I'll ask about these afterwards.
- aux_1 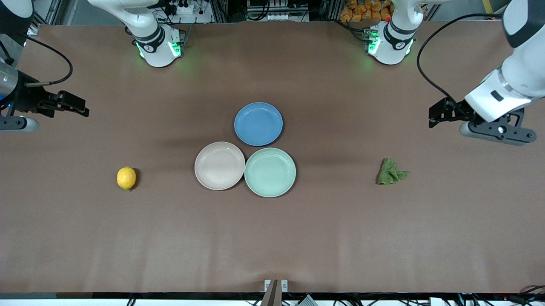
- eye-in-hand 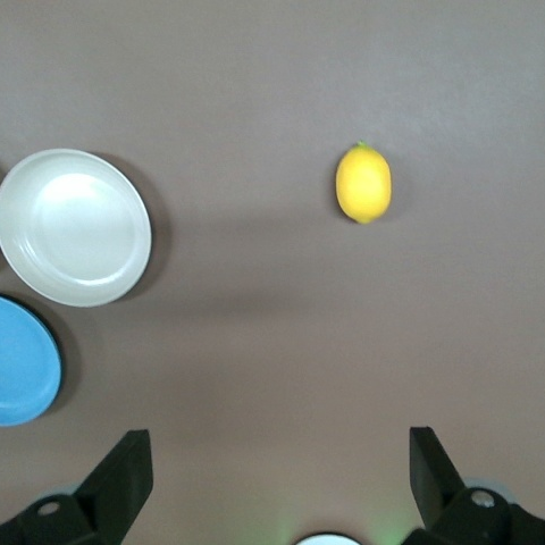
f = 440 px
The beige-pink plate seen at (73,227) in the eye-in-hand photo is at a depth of 56.5 centimetres.
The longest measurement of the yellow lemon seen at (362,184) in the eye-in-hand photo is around 9.3 centimetres.
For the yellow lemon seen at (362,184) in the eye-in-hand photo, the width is 6.5 centimetres.
